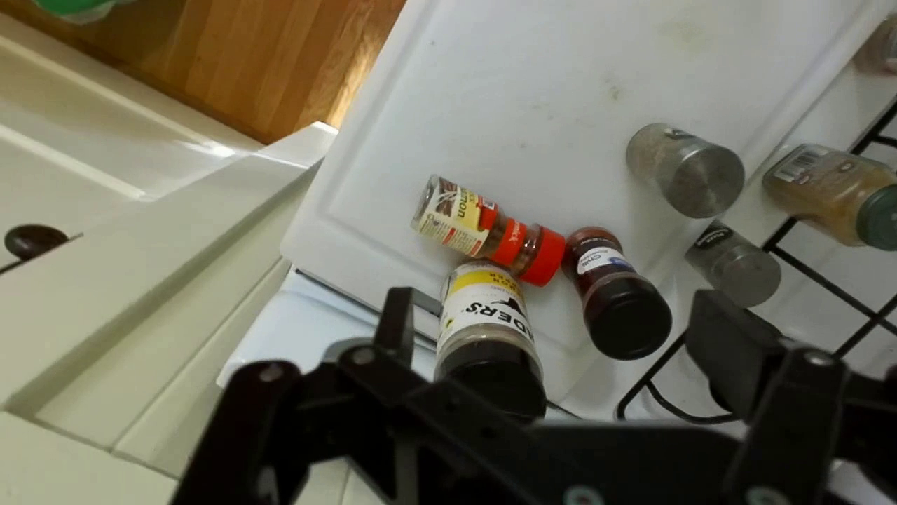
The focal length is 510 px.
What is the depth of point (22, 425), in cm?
30.5
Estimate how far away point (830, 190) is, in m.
0.36
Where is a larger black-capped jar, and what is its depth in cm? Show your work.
Pixel: (488, 315)
Opposite edges: (436, 352), (533, 335)
Size in the image = sqrt((533 - 436)^2 + (352 - 335)^2) = 98 px
Actual size: about 6.2 cm
Depth = focal length * actual size / size in the image = 510 * 6.2 / 98 = 32.3 cm
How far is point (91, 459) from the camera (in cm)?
31.2
